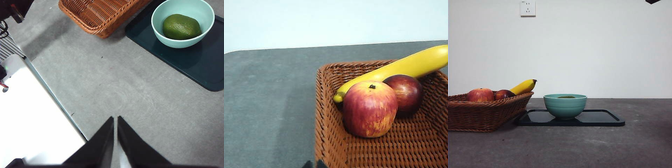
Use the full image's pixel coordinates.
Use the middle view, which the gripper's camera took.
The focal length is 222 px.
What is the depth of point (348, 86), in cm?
34.6
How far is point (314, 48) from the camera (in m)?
0.695
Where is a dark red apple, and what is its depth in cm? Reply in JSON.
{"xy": [406, 94], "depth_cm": 30.7}
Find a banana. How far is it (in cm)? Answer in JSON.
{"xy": [399, 69], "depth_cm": 34.8}
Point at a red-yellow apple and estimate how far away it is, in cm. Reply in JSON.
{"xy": [369, 108], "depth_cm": 26.9}
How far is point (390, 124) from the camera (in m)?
0.289
